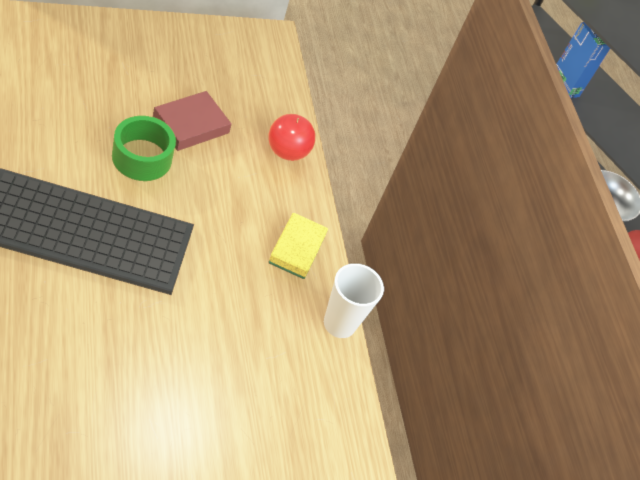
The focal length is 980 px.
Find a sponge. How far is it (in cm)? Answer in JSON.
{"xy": [298, 246], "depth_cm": 150.0}
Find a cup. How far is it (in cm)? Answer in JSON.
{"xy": [356, 290], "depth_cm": 143.8}
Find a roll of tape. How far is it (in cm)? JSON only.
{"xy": [145, 133], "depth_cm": 156.9}
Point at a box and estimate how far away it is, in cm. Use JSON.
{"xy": [193, 119], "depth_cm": 160.1}
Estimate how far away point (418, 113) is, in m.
2.86
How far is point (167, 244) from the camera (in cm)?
145.6
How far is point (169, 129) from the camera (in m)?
1.54
